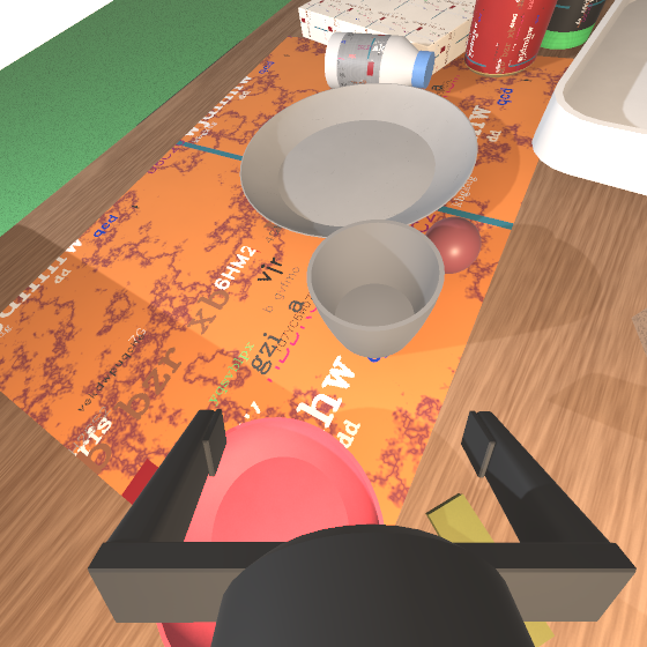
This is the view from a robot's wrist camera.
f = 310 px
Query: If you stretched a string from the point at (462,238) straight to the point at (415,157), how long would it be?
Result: 13.8 centimetres.
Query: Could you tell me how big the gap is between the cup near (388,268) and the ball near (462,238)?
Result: 1.9 centimetres.
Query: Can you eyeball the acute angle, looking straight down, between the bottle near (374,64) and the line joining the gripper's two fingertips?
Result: 28°.
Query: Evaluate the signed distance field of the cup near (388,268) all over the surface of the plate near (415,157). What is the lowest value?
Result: 2.5 centimetres.
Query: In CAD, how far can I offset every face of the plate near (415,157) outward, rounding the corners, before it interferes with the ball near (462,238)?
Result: 1.1 centimetres.
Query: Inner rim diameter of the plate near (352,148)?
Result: 21.2 centimetres.
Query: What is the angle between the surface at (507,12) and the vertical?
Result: 0°.
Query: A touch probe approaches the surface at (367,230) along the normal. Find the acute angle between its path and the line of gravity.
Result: 87°.
